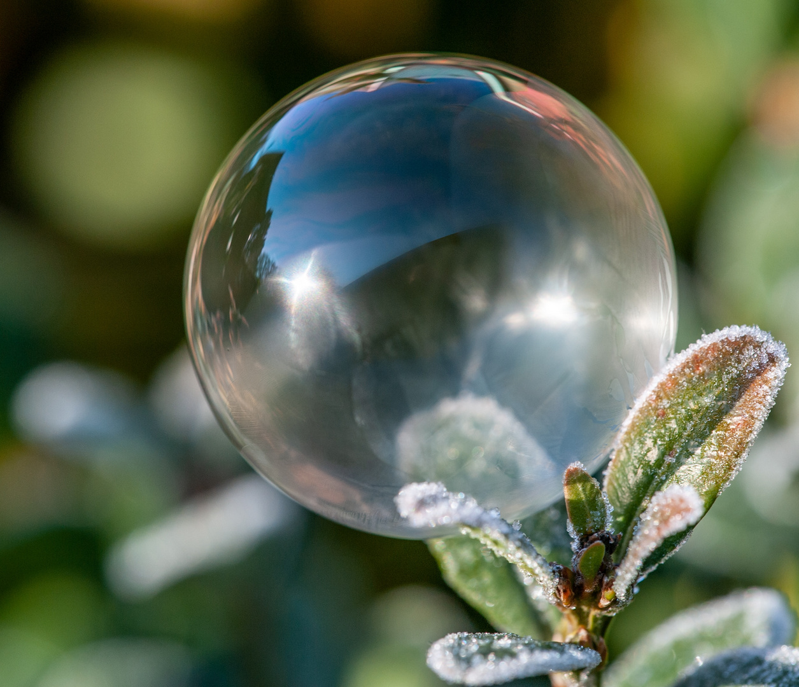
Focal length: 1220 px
### What is the depth value of the soap bubble @ <425, 286>?
3.5 in

### What is the depth value of the spot at <494, 570>?
3.6 in

### What is the depth value of the spot at <491, 245>?
3.5 in

### What is the depth value of the spot at <423, 313>?
3.6 in

### What is the depth value of the spot at <207, 263>?
3.6 in

### Next, the distance between the spot at <491, 245> and the soap bubble @ <425, 286>.
0.2 in

### Let me check the distance from the spot at <207, 263> to the spot at <423, 313>.
0.6 in

